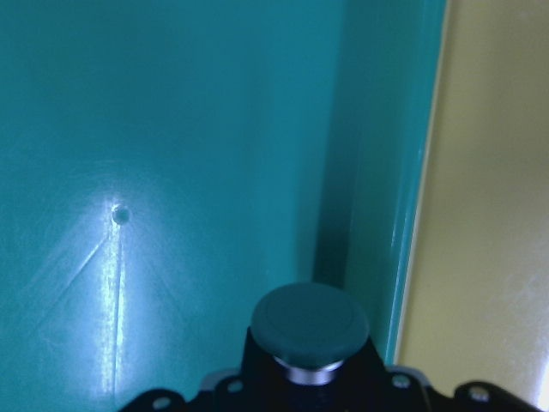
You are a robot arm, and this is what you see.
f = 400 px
the point at (224, 349) depth value = 19.7 centimetres.
camera range to the point at (135, 91) = 18.0 centimetres.
the point at (388, 98) depth (from camera) = 18.0 centimetres.
range to the point at (23, 282) = 19.1 centimetres.
Distance (the point at (101, 76), the point at (224, 349)) = 14.0 centimetres.
camera depth of the point at (277, 80) = 18.0 centimetres.
the point at (101, 76) depth value = 17.8 centimetres.
the point at (202, 135) camera distance = 18.3 centimetres.
